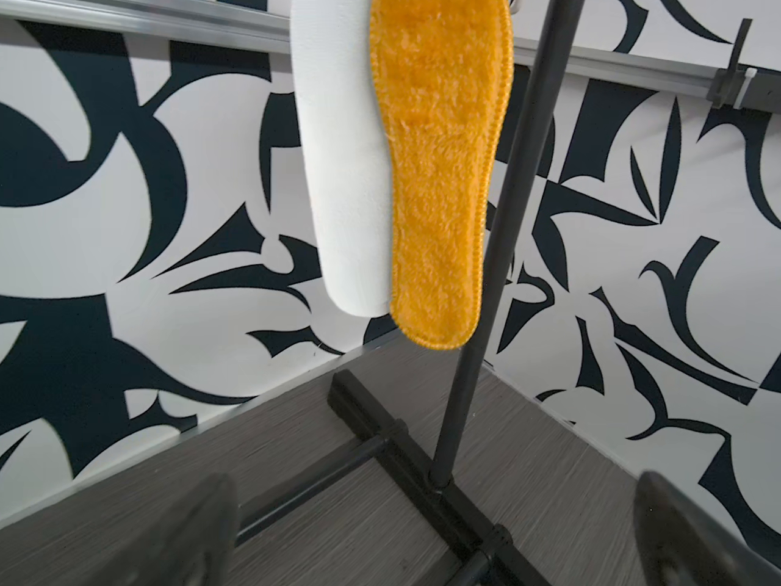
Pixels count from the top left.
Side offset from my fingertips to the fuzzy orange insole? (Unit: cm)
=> right: 0.8cm
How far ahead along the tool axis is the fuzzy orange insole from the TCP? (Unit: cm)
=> 17.6cm
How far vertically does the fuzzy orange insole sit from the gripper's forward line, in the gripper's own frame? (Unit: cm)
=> up: 9.9cm
